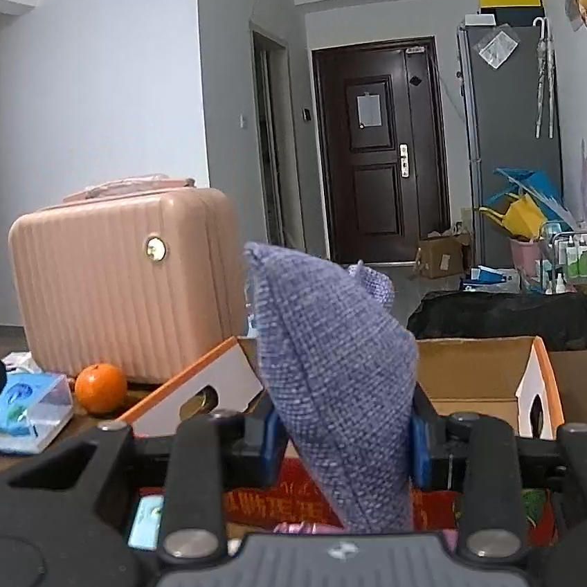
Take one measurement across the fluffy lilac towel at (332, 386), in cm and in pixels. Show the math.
Physical size ≈ 3.2 cm
Edge pixels: (269, 393), (415, 377)
Size in the image = √((415 - 269)² + (393 - 377)²) = 147 px
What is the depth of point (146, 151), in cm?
286.0
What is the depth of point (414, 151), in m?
4.721
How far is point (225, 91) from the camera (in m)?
3.034
